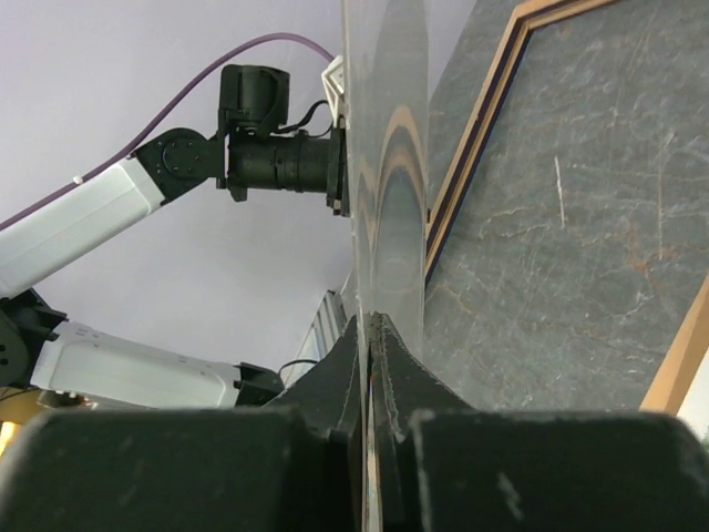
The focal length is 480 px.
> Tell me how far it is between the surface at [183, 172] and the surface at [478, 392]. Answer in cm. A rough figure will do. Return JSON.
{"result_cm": 34}
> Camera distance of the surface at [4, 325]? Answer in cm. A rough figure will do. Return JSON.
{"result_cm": 45}
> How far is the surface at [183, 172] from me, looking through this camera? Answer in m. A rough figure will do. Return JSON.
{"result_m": 0.47}
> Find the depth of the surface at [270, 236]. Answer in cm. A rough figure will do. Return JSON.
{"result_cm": 82}
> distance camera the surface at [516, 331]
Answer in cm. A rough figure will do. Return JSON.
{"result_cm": 36}
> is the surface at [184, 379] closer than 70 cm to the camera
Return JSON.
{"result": true}
